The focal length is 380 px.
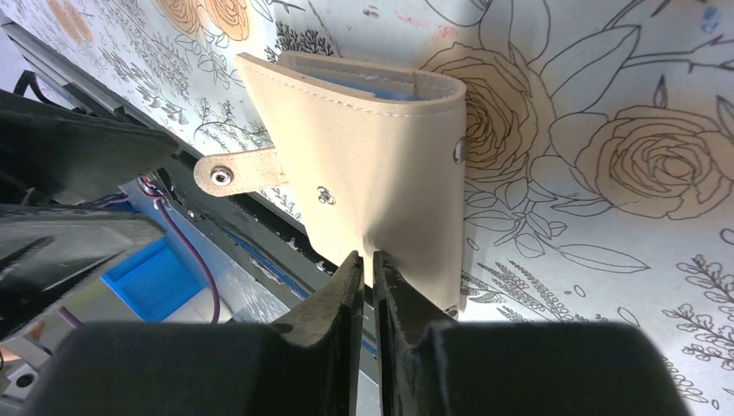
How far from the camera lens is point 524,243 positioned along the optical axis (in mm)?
112

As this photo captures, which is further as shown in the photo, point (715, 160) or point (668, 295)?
point (668, 295)

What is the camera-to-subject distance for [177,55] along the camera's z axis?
0.635 feet

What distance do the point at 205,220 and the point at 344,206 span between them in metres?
0.27

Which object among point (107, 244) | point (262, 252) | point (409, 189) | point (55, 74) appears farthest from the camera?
point (55, 74)

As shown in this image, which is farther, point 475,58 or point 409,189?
point 409,189

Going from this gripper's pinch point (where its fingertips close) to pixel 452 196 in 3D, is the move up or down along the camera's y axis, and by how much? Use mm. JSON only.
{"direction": "up", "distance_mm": 23}

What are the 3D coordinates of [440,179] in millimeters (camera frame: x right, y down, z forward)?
(19, -9, 105)

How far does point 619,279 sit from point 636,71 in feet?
0.18

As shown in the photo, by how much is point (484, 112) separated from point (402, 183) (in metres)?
0.03

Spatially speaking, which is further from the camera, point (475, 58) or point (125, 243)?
point (125, 243)

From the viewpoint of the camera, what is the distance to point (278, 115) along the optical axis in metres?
0.13

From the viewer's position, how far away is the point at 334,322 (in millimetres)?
79

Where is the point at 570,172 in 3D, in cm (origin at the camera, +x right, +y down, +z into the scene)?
(4.8, -1.0, 8.8)

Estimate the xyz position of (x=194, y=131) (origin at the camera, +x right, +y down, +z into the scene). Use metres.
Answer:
(-0.117, -0.054, 0.246)

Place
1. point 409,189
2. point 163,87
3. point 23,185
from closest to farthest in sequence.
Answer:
1. point 409,189
2. point 23,185
3. point 163,87

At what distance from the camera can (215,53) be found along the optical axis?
166 mm

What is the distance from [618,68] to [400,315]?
6.6cm

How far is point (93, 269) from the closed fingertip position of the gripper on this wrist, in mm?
113

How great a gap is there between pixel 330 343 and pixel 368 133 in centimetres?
6.0

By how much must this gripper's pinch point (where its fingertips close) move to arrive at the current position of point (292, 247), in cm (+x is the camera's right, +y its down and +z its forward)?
(-5.2, 0.5, 10.1)

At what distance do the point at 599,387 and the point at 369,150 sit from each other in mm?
86

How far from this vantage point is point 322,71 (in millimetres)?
111

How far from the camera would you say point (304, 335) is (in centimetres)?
6.9

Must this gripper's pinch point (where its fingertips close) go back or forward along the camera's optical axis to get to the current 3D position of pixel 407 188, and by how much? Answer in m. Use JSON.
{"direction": "back", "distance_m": 0.040}

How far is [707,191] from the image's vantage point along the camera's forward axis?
7.2 centimetres

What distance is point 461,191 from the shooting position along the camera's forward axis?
0.11m
